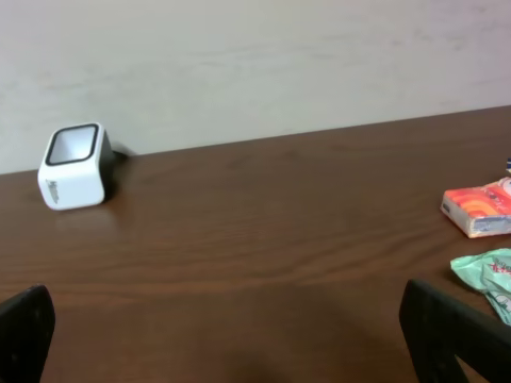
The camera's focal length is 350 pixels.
Operator: What is the Euclidean distance from the gripper fingertips to the orange tissue packet? Reply in plain English.
Robot: Distance from the fingertips to the orange tissue packet: 14.5 in.
